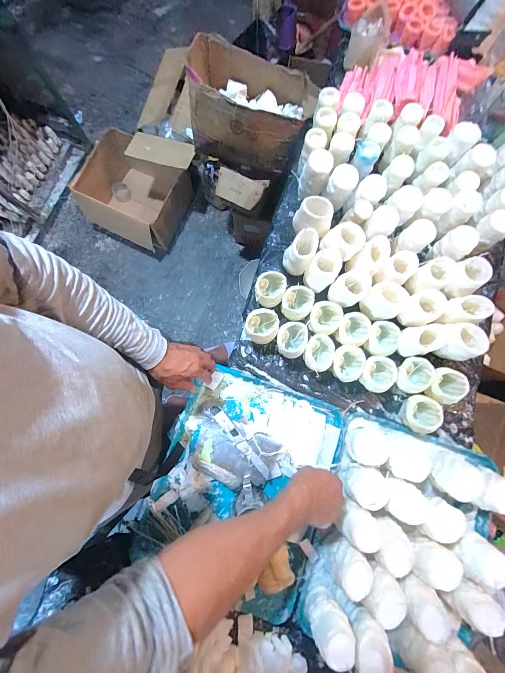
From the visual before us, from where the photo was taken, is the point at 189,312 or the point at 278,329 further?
the point at 189,312

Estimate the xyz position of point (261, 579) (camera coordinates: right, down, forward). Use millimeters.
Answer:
(18, 458, 523)

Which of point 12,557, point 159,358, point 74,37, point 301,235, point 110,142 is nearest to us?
point 12,557

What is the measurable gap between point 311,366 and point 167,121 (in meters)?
1.217

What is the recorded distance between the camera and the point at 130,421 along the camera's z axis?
33.6 centimetres

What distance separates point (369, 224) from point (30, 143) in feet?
5.062

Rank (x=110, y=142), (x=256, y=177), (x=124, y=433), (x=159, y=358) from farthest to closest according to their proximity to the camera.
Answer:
1. (x=110, y=142)
2. (x=256, y=177)
3. (x=159, y=358)
4. (x=124, y=433)

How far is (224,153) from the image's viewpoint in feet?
3.038

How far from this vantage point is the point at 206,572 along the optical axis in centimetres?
33.1

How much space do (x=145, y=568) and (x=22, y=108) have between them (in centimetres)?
188.0

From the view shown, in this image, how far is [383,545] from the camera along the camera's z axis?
1.649 feet

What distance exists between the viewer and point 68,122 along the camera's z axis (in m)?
1.308

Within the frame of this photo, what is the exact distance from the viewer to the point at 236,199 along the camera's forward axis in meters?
1.010

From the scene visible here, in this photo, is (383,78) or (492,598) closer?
(492,598)

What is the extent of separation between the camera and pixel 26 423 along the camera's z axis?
216 mm

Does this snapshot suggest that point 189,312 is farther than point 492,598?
Yes

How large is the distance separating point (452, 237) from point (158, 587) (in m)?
0.786

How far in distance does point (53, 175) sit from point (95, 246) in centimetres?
38.4

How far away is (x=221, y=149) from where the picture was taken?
913mm

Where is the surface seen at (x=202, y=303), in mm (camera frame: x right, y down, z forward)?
(-247, -166, 1370)

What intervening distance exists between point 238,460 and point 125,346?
335mm

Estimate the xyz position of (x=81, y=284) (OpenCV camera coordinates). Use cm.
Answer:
(-24.2, -7.4, 39.3)

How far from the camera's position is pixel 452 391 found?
0.625m
